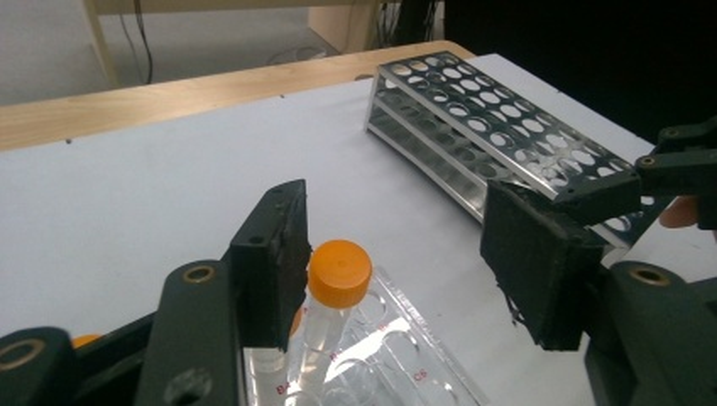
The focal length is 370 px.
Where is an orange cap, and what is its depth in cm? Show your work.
Position in the image: (339, 266)
Edges: (339, 241), (339, 307)
Apparent span = 307 − 241 = 66 px
Actual span ≈ 2.2 cm
Distance = focal length × actual span / apparent span = 370 × 2.2 / 66 = 12.3 cm
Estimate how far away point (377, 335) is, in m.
0.16
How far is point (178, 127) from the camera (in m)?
0.34
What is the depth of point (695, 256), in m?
0.34
